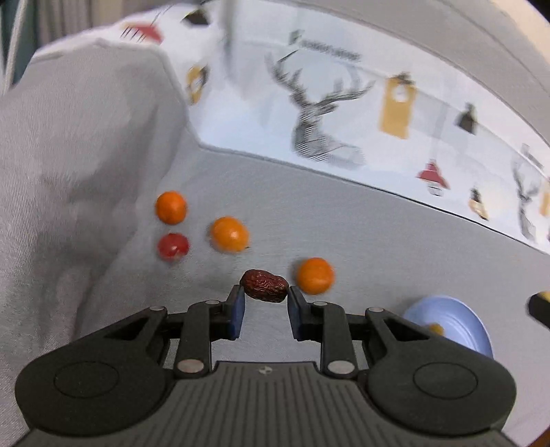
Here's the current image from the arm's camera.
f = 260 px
Compute the depth of the blue plate at (461, 327) in camera coordinates. No need to be exact. Reply in plain English.
The depth of the blue plate at (461, 327) is 25 cm.
Compute the depth of the wrinkled dried date at (264, 285) in camera coordinates. No need to be exact. Reply in plain English.
The depth of the wrinkled dried date at (264, 285) is 15 cm.
Compute the depth of the spot at (53, 237) in camera coordinates. No need to be exact. Reply in plain English.
The depth of the spot at (53, 237) is 14 cm.
Compute the depth of the spot at (102, 70) in camera coordinates. No need to be exact. Reply in plain English.
The depth of the spot at (102, 70) is 17 cm.
Compute the depth of the spot at (254, 176) in camera coordinates. No need to be exact. Reply in plain English.
The depth of the spot at (254, 176) is 34 cm.
Compute the depth of the spot at (425, 243) in camera coordinates. No need to be exact. Reply in plain English.
The depth of the spot at (425, 243) is 34 cm.
Camera distance of the spot at (378, 77)? No need to be exact. Reply in plain English.
The estimated depth of the spot at (378, 77) from the camera is 38 cm.
